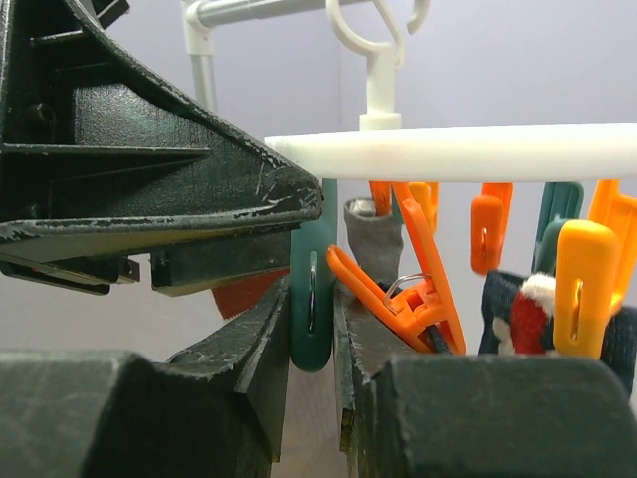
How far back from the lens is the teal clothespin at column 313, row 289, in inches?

4.9

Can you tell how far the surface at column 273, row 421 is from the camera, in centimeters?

8.9

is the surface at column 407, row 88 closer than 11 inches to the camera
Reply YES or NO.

NO

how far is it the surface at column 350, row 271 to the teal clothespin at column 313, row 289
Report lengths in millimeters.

13

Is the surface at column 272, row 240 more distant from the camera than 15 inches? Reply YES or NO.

NO

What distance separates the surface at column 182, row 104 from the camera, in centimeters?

11.5

